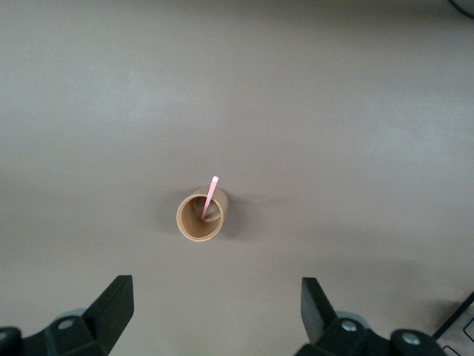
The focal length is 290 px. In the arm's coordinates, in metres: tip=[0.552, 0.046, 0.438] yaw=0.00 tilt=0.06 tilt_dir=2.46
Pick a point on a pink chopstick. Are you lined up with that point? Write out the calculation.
Pink chopstick: pixel (210, 194)
Going straight down, the gripper lands at: (240, 190)
Error right in the image: about -0.043 m
Error up in the image: about 0.012 m
Image right, in the arm's axes = (cos(yaw), sin(yaw)) = (cos(0.00), sin(0.00)) = (1.000, 0.000)
Image up, in the arm's axes = (-sin(yaw), cos(yaw)) = (0.000, 1.000)
Move = error right * image right + error up * image up = -0.043 * (1.000, 0.000) + 0.012 * (0.000, 1.000) = (-0.043, 0.012) m
Target = tip + move = (0.552, 0.046) + (-0.043, 0.012) = (0.509, 0.058) m
Distance to move = sqrt((-0.043)^2 + 0.012^2) = 0.045 m
Lined up (within 0.02 m)? 0.045 >= 0.02, so no
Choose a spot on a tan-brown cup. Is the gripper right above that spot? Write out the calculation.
Tan-brown cup: pixel (195, 222)
Going straight down, the gripper lands at: (240, 190)
Error right in the image: about -0.087 m
Error up in the image: about -0.055 m
Image right, in the arm's axes = (cos(yaw), sin(yaw)) = (cos(0.00), sin(0.00)) = (1.000, 0.000)
Image up, in the arm's axes = (-sin(yaw), cos(yaw)) = (0.000, 1.000)
Move = error right * image right + error up * image up = -0.087 * (1.000, 0.000) + (-0.055) * (0.000, 1.000) = (-0.087, -0.055) m
Target = tip + move = (0.552, 0.046) + (-0.087, -0.055) = (0.465, -0.009) m
Distance to move = sqrt((-0.087)^2 + (-0.055)^2) = 0.103 m
Lined up (within 0.02 m)? 0.103 >= 0.02, so no
